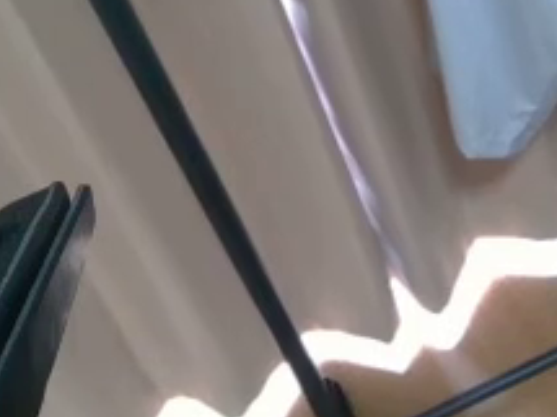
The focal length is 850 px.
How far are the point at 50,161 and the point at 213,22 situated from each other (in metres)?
0.188

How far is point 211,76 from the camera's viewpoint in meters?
0.758

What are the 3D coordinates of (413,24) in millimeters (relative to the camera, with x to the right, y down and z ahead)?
(123, -168, 777)

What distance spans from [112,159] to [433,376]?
1.497 feet

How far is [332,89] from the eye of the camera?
2.583ft

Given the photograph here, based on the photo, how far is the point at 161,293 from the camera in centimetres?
86.6

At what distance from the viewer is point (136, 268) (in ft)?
2.750

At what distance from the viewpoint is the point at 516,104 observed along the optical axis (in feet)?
2.430

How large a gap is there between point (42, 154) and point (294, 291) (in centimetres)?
31.7

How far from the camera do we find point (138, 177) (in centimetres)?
79.8

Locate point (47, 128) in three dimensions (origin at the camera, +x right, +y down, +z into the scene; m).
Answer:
(-0.196, -0.069, 0.744)

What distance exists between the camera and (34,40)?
27.76 inches

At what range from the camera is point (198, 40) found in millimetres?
736

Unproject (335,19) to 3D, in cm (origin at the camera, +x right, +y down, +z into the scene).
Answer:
(5.0, -16.5, 74.6)

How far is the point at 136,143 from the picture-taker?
781 mm
